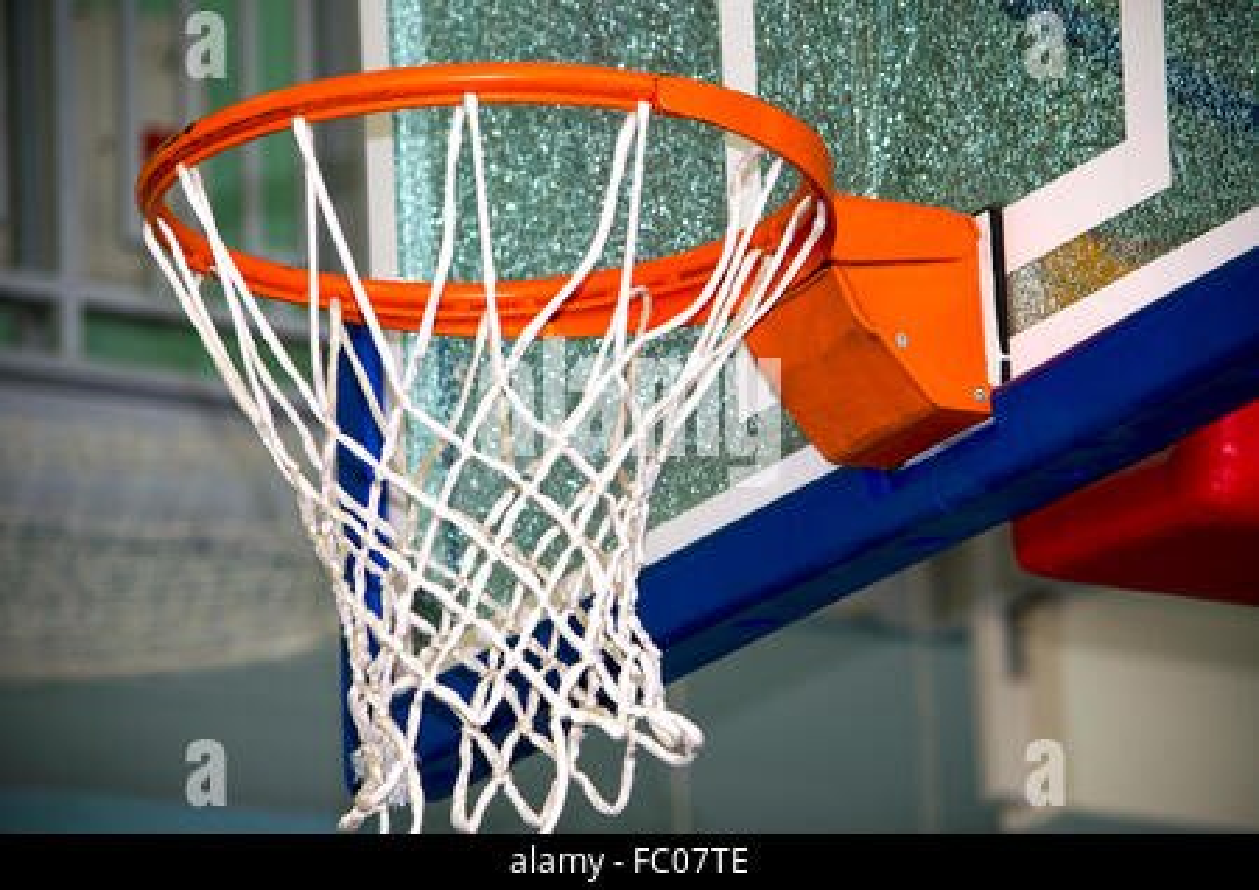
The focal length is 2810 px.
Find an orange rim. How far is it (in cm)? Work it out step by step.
Pixel: (491, 90)
Edge pixels: (138, 186), (826, 180)
Span in the image = sqrt((826 - 138)**2 + (186 - 180)**2) = 688 px
Physical span ~ 46.7 cm
Distance from the camera = focal length * physical span / span in the image = 2810 * 46.7 / 688 = 190.7 cm
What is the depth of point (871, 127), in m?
2.127
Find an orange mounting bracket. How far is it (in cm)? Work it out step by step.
Pixel: (882, 334)
Edge pixels: (846, 463), (919, 205)
Span in the image = sqrt((919 - 846)**2 + (463 - 205)**2) = 268 px
Physical span ~ 19.4 cm
Distance from the camera = focal length * physical span / span in the image = 2810 * 19.4 / 268 = 203.4 cm
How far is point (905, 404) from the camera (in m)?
2.026
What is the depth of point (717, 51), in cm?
221.4
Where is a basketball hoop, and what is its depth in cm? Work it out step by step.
Pixel: (552, 502)
Edge pixels: (474, 827), (491, 65)
Span in the image = sqrt((491 - 474)**2 + (827 - 65)**2) = 762 px
Physical span ~ 53.8 cm
Distance from the camera = focal length * physical span / span in the image = 2810 * 53.8 / 762 = 198.4 cm
